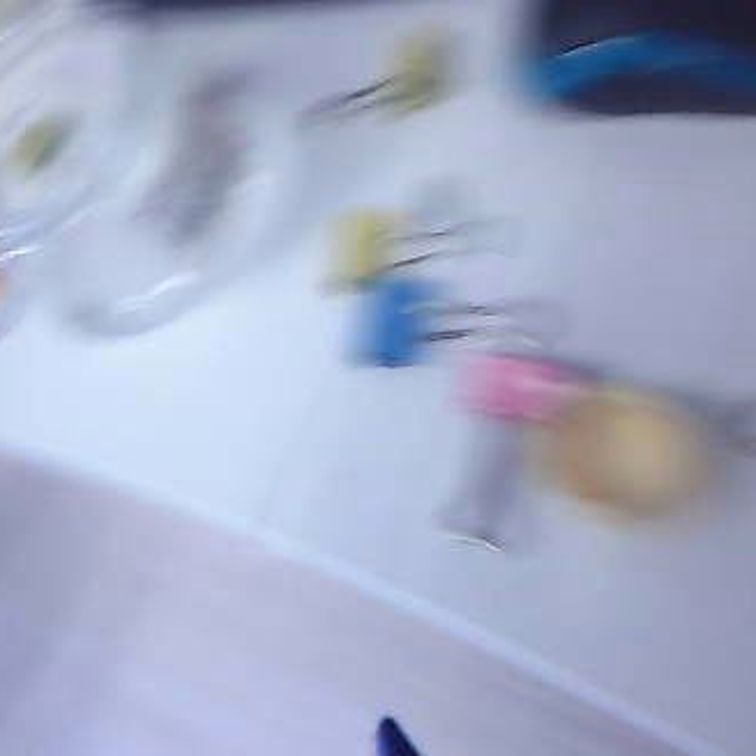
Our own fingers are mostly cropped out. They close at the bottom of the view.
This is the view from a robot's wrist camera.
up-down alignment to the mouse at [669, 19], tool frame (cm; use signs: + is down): -1.1
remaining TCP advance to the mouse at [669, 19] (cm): 20.1
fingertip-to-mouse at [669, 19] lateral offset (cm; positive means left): -10.5
